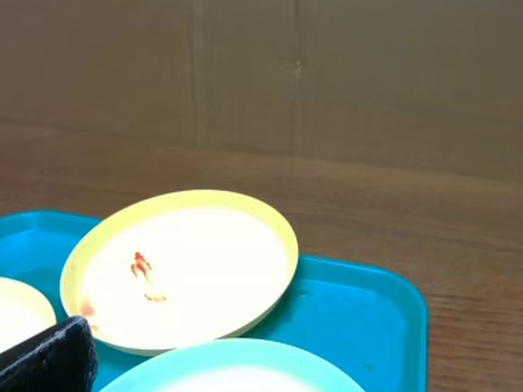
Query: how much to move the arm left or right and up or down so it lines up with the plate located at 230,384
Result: left 5.3 cm, then down 16.9 cm
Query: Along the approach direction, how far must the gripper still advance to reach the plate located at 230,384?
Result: 13.6 cm
